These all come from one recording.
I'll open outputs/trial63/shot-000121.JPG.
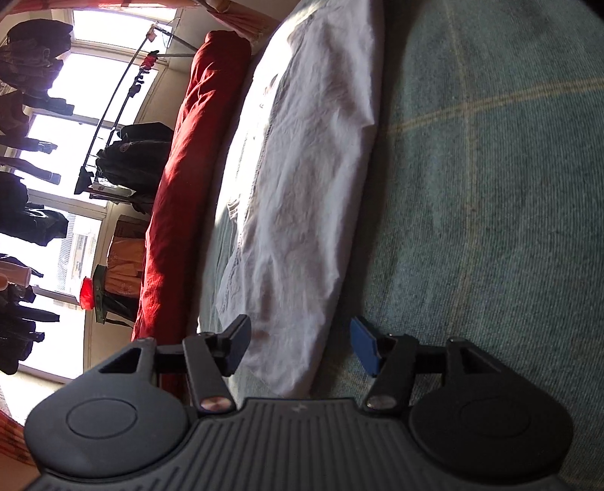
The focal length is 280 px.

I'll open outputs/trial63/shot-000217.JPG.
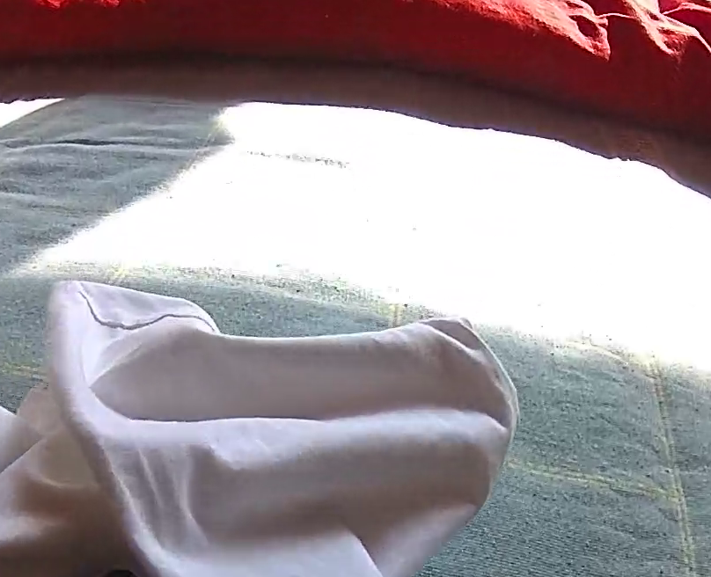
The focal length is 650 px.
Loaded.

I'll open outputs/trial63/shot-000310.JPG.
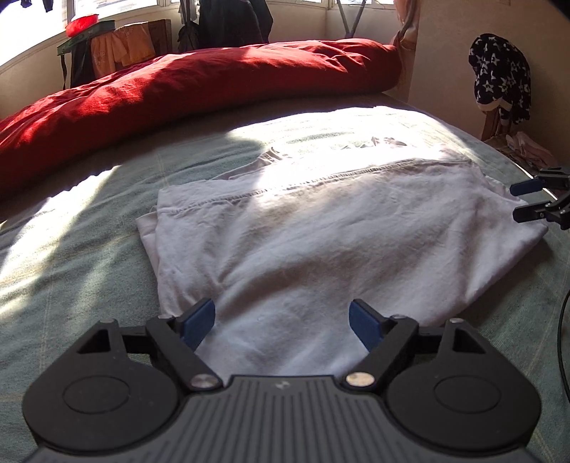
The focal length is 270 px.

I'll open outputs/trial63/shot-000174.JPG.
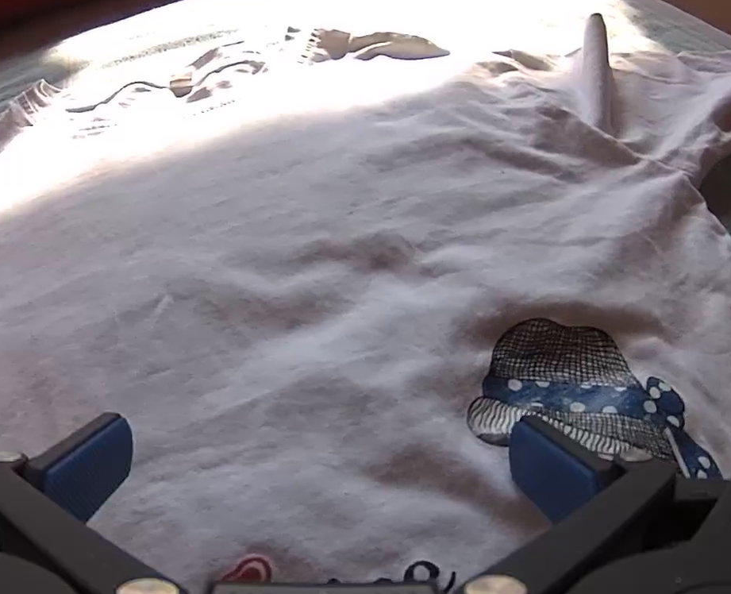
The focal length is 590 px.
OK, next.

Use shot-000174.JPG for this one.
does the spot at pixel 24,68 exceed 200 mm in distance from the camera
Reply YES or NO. YES
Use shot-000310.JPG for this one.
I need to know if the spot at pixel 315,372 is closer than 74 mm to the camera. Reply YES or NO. NO
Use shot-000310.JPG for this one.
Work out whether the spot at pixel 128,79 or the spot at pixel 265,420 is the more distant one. spot at pixel 128,79
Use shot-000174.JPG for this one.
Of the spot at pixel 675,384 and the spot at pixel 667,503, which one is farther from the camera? spot at pixel 675,384
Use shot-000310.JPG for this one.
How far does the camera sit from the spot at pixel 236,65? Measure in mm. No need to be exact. 477
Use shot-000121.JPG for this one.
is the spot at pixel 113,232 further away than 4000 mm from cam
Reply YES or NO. NO
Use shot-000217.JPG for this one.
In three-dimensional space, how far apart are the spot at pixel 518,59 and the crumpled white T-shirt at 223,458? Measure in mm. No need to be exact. 632
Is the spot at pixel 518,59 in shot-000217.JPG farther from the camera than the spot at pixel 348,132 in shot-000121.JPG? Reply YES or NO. YES
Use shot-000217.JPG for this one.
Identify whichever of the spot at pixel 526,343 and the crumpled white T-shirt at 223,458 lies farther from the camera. spot at pixel 526,343
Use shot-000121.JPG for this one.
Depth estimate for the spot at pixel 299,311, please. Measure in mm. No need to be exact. 191
